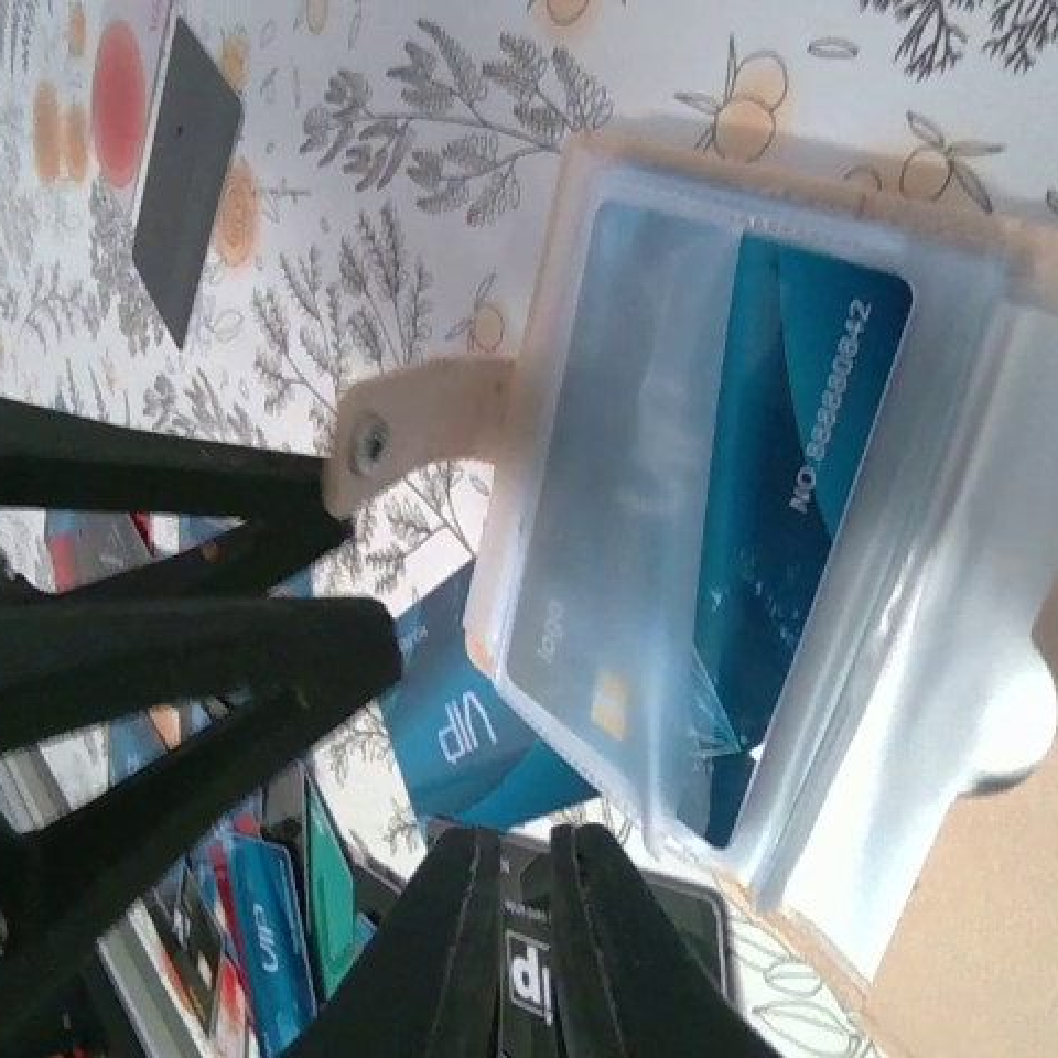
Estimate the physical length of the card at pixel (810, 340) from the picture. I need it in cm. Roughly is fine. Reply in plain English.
I'd guess 8 cm.
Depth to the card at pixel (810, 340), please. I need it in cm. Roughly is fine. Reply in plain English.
Roughly 12 cm from the viewpoint.
